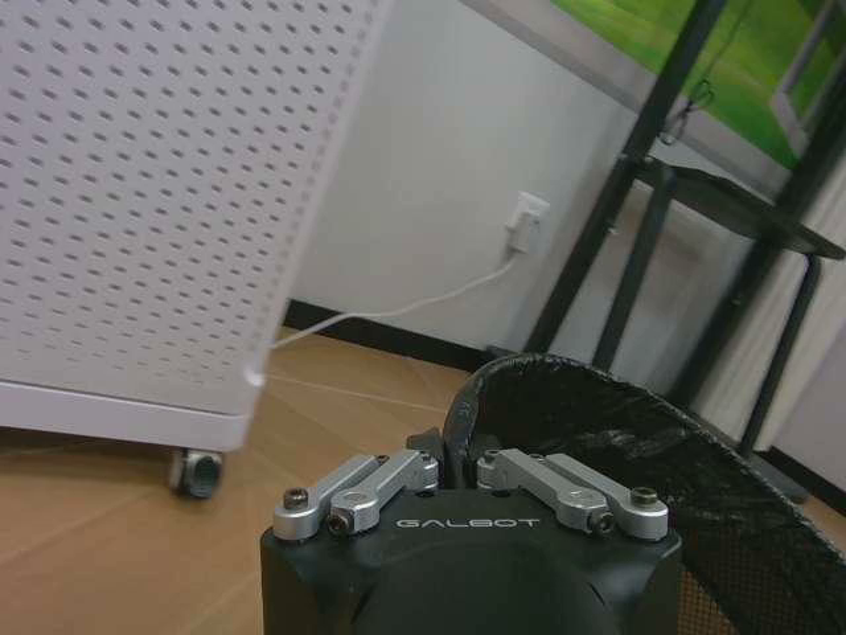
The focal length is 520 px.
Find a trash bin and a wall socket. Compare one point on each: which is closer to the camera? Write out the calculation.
Trash bin: at (762, 572), depth ≈ 25.8 cm
Wall socket: at (524, 225), depth ≈ 114.5 cm
Comparison: 25.8 < 114.5
Closer: trash bin
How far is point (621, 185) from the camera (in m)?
1.078
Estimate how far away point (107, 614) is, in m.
0.389
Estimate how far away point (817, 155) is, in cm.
124.5
